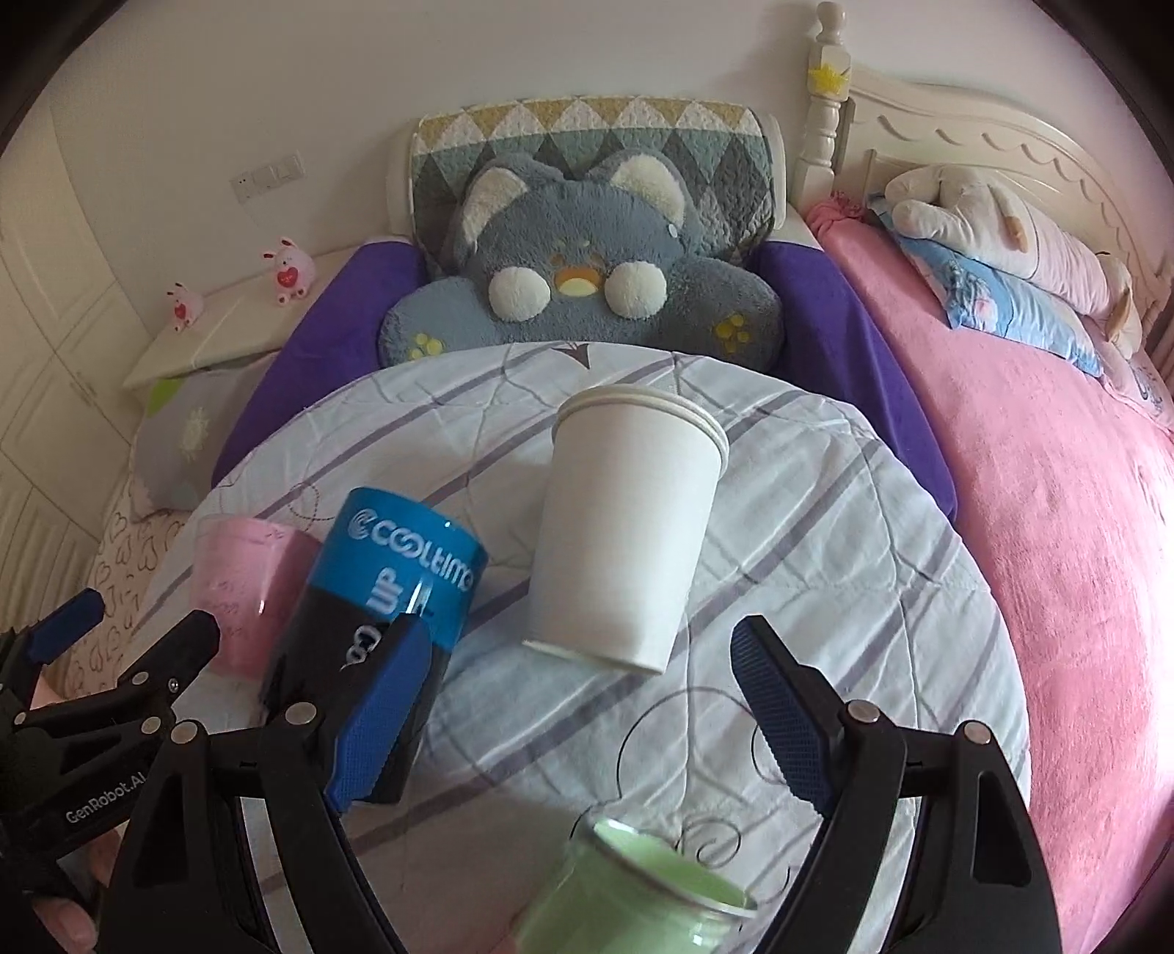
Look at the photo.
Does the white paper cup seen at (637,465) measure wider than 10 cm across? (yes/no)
no

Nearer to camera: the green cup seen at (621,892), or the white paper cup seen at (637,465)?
the green cup

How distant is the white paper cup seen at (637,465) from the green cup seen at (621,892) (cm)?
~13.1 cm

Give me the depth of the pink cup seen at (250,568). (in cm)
~14.9 cm

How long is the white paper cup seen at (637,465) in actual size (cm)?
~9.4 cm

